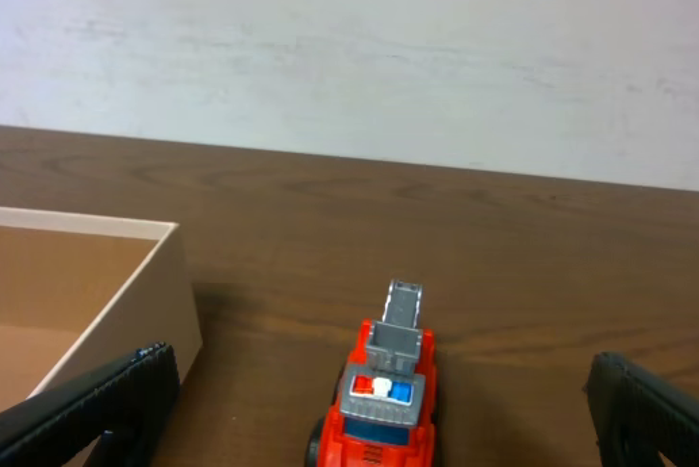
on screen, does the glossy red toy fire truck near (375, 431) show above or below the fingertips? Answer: The glossy red toy fire truck near (375, 431) appears below the fingertips in the image.
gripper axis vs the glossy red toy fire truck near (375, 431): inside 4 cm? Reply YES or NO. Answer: NO
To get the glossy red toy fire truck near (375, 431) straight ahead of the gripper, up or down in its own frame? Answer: Move the gripper down.
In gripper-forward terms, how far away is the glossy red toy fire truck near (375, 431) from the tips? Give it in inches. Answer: Around 3.1 in to go.
